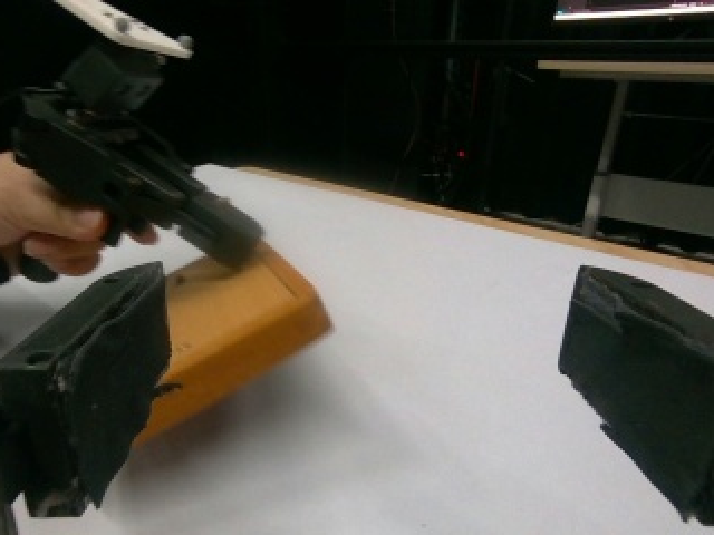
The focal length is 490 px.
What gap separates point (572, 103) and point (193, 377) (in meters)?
1.902

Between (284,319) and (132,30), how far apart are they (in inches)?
6.37

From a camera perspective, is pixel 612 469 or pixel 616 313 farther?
pixel 612 469

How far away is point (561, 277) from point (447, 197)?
1705 millimetres

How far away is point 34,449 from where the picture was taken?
6.2 cm

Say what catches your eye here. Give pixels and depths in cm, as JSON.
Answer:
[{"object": "board", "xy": [235, 319], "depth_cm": 21.1}]

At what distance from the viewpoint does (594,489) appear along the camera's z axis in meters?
0.228

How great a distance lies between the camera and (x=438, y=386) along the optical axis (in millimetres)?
288

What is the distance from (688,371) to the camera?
0.226ft

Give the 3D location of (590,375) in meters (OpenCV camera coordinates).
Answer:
(0.041, 0.019, 0.088)

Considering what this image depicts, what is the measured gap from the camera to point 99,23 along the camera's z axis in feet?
0.713

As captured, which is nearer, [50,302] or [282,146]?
[50,302]

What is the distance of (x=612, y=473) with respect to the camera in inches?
9.33

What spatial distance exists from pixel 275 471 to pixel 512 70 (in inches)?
74.37

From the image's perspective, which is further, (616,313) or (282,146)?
(282,146)

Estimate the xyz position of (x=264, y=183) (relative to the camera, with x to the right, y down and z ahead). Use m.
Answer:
(-0.128, -0.114, 0.656)

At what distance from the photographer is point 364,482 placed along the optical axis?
0.736ft

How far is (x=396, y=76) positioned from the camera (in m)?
1.593
